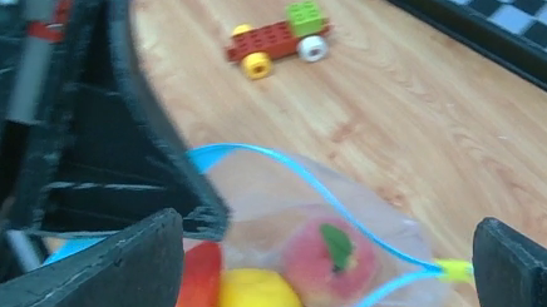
**What forward advance puts the fingertips level with the lemon in cm?**
Around 7.5 cm forward.

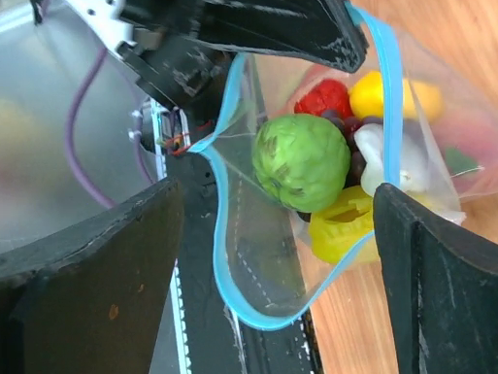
**What forward advance puts the fingertips level with the green fruit in cm?**
Around 9.2 cm forward.

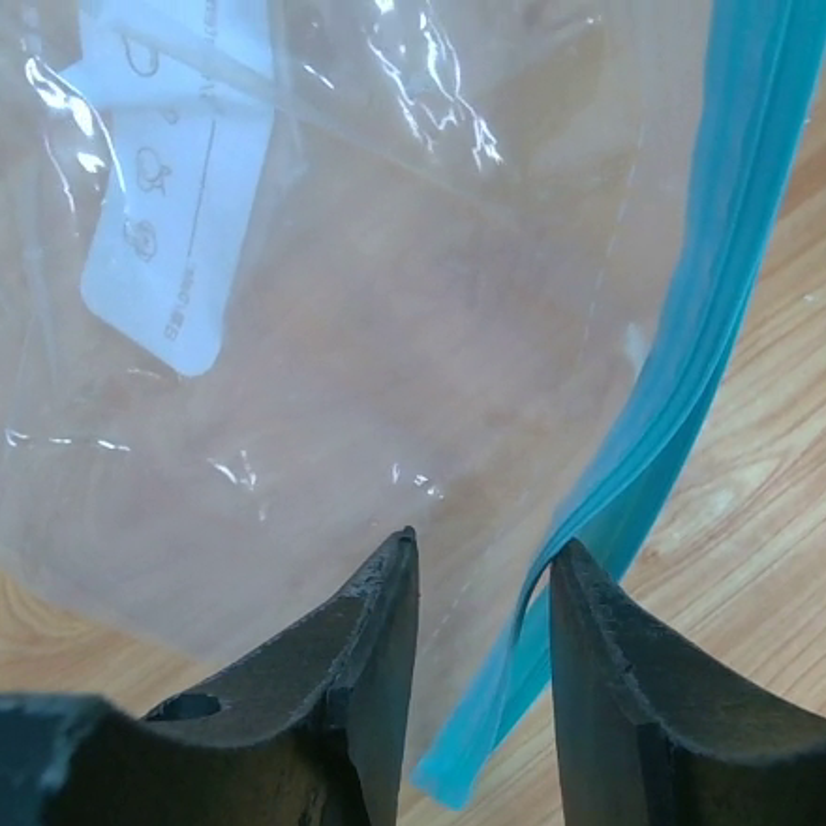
**What forward advance puts the fingertips level with the bag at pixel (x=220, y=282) in cm?**
Around 8.6 cm forward.

